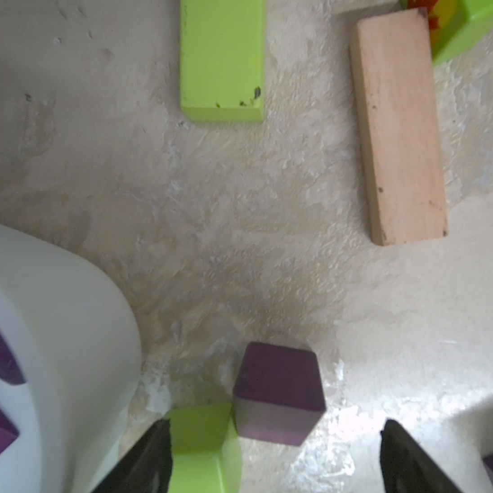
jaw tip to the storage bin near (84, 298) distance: 2.9 inches.
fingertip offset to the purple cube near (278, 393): Right 0.0 inches, up 0.3 inches, forward 0.3 inches.
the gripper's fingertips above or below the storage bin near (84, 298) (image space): Below.
